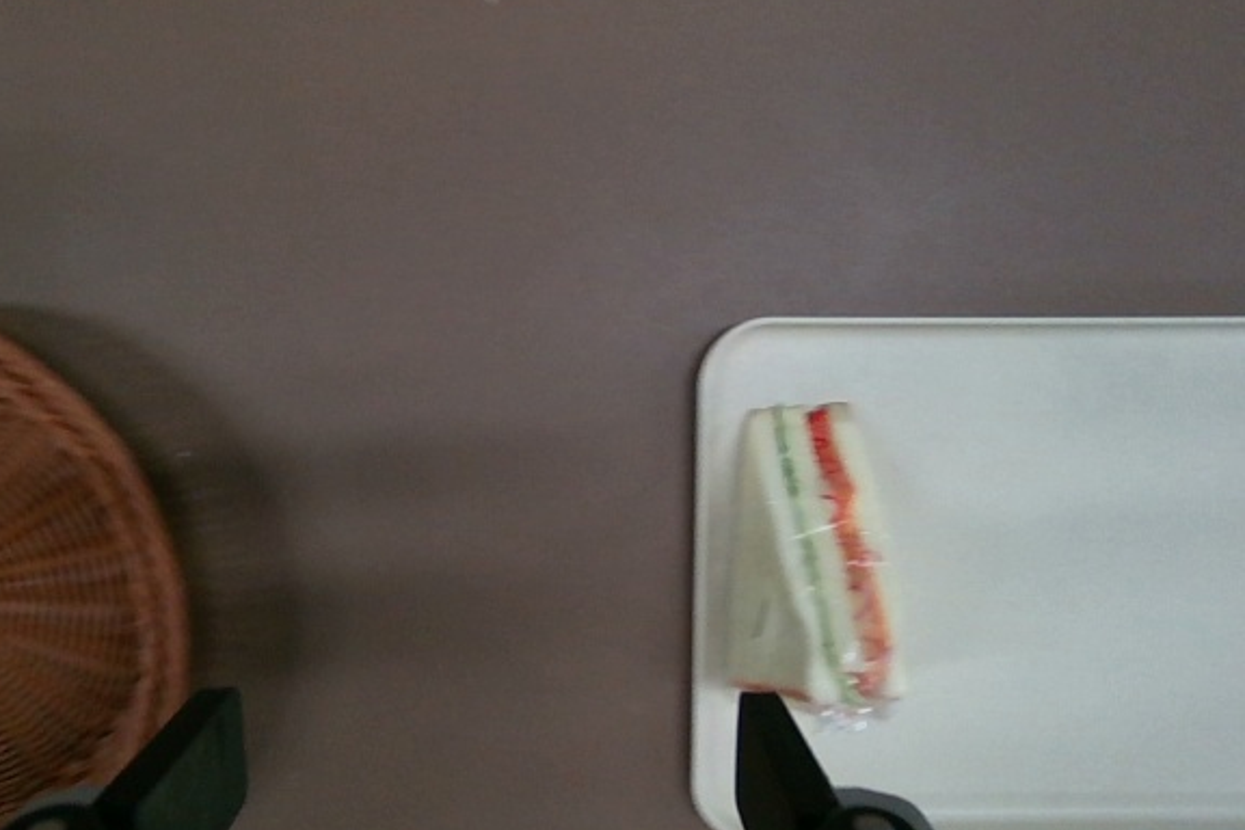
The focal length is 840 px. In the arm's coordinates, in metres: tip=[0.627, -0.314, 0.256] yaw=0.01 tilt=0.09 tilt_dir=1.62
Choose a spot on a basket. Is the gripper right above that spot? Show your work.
Basket: at (22, 588)
Where the gripper would land: (534, 500)
Error right in the picture ≈ -0.247 m
Error up in the picture ≈ -0.038 m
Picture right, in the arm's axes = (cos(yaw), sin(yaw)) = (cos(0.01), sin(0.01)) = (1.000, 0.010)
Picture up, in the arm's axes = (-sin(yaw), cos(yaw)) = (-0.010, 1.000)
Move = error right · picture right + error up · picture up = -0.247 · (1.000, 0.010) + (-0.038) · (-0.010, 1.000) = (-0.247, -0.040) m
New position = tip + move = (0.627, -0.314) + (-0.247, -0.040) = (0.380, -0.354) m
Distance to move = √((-0.247)² + (-0.040)²) = 0.250 m
Lined up (within 0.02 m)? 0.250 ≥ 0.02, so no
